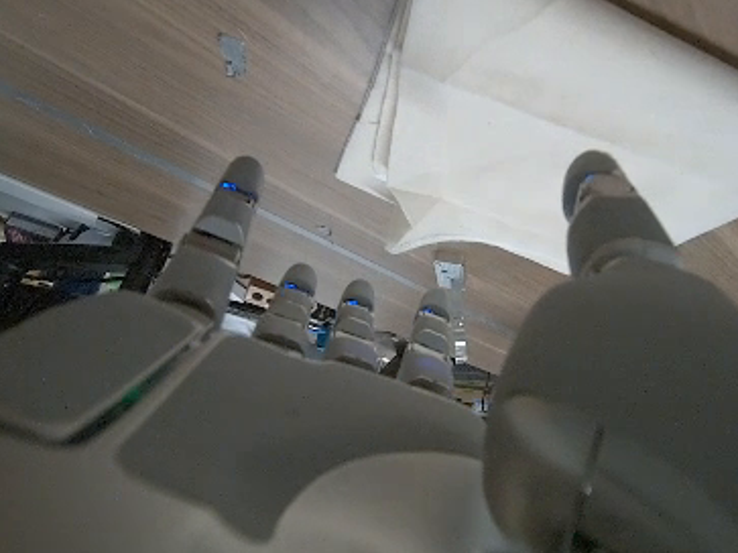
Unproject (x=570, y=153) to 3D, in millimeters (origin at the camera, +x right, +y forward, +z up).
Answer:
(118, 246, 67)

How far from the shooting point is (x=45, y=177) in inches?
22.85

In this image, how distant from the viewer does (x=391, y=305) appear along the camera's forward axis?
0.686 m

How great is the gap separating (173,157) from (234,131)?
0.104 m

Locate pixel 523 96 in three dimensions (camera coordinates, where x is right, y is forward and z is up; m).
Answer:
(0.078, 0.213, 0.083)

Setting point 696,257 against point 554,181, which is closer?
point 554,181

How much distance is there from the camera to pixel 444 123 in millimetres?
251

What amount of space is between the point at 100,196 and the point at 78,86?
0.242m

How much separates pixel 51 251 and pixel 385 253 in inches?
21.90

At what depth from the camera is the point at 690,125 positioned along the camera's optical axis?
0.197 m

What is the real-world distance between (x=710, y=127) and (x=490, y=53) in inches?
4.43

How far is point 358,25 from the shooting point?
23.1 cm

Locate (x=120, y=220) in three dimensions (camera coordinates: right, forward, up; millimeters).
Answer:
(-323, 661, 71)

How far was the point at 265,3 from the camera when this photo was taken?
0.238 m

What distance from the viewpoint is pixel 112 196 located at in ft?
1.896

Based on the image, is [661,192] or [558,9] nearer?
[558,9]

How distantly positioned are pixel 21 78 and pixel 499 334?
0.591 meters

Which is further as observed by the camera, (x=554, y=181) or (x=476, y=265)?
(x=476, y=265)

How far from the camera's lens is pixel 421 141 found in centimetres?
27.5

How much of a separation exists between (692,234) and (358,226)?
29.3 centimetres

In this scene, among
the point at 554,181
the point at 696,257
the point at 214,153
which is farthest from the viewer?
the point at 214,153

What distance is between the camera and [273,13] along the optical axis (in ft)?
0.796

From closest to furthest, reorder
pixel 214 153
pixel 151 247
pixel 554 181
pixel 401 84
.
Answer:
pixel 401 84 → pixel 554 181 → pixel 214 153 → pixel 151 247
